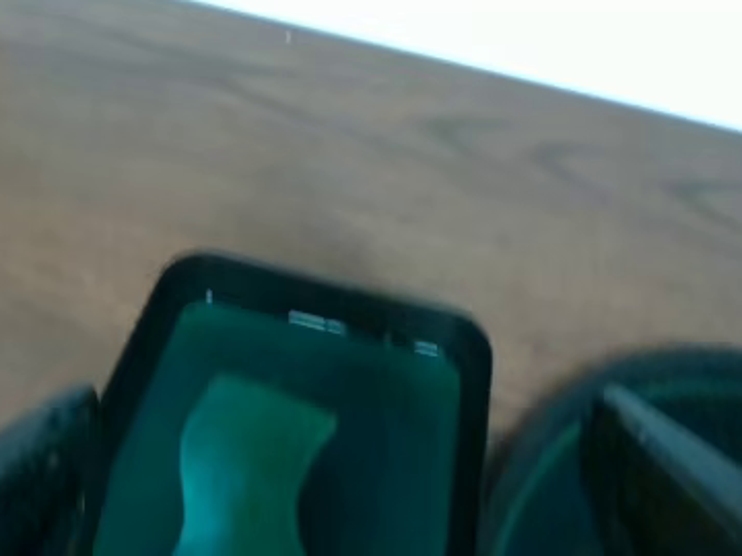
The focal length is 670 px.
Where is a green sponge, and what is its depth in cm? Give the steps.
Pixel: (254, 435)
Endpoints: (180, 459), (300, 489)
Size in pixels = sqrt((300 - 180)**2 + (489 - 459)**2) = 124 px
Actual size ~ 5.9 cm
Depth = focal length * actual size / size in pixels = 670 * 5.9 / 124 = 31.9 cm
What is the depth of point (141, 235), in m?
0.433
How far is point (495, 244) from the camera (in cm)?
46.5
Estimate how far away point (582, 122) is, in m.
0.570
